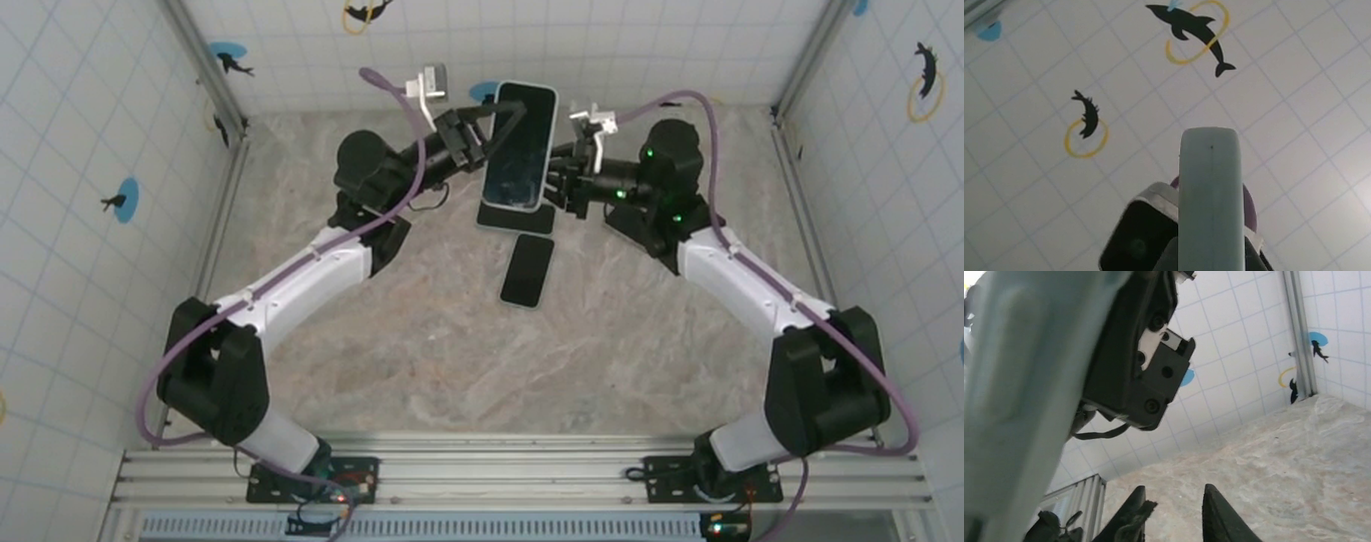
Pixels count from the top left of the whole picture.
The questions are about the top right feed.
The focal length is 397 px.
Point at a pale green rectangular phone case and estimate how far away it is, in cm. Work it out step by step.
Position in the image: (1210, 241)
Edges: (1178, 244), (1244, 244)
Size in pixels = 1244 − 1178 = 66 px
True size ≈ 1.2 cm
Depth = focal length × true size ÷ size in pixels = 397 × 1.2 ÷ 66 = 7.2 cm
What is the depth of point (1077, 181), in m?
0.685
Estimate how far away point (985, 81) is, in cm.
68.7
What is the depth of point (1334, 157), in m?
0.704
